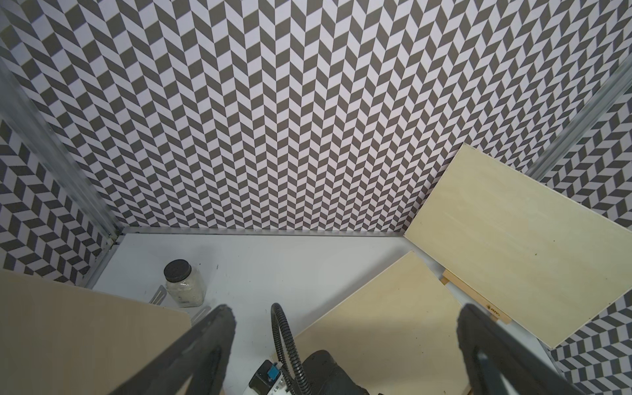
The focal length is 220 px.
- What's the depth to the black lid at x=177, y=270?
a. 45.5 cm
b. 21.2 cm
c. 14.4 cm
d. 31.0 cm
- a
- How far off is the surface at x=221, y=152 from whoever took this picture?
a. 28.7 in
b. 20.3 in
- b
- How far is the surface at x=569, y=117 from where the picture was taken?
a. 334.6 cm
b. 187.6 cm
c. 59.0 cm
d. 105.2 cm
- c
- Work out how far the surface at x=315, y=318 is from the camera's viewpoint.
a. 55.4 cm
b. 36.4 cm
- a
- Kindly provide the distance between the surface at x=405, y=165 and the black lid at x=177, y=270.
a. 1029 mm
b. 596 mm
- b
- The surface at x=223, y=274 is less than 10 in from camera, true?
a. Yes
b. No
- b
